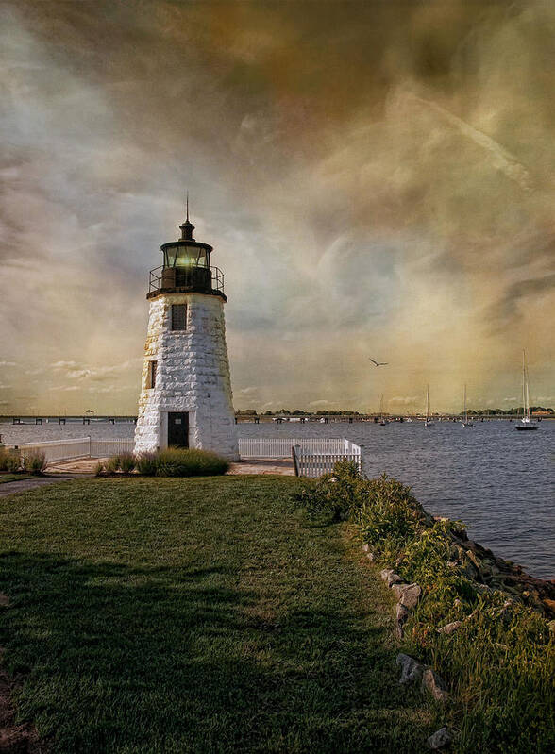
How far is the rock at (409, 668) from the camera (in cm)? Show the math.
Opposite edges: (402, 653), (402, 683)
True span ≈ 29.3 cm
Apparent span = 683 − 653 = 30 px
Focal length ≈ 500 px
Depth = focal length × true span / apparent span = 500 × 29.3 / 30 = 488.3 cm
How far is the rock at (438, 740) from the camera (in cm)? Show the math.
Opposite edges: (429, 747), (451, 733)
True span ≈ 20.7 cm
Apparent span = √((451 − 429)² + (747 − 733)²) = 26 px
Depth = focal length × true span / apparent span = 500 × 20.7 / 26 = 398.1 cm
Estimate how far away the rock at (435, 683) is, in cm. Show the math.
Opposite edges: (423, 670), (444, 702)
True span ≈ 34.3 cm
Apparent span = √((444 − 423)² + (702 − 670)²) = 38 px
Depth = focal length × true span / apparent span = 500 × 34.3 / 38 = 451.3 cm
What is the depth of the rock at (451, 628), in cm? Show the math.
Opposite edges: (440, 634), (461, 622)
True span ≈ 26.6 cm
Apparent span = √((461 − 440)² + (634 − 622)²) = 24 px
Depth = focal length × true span / apparent span = 500 × 26.6 / 24 = 554.2 cm
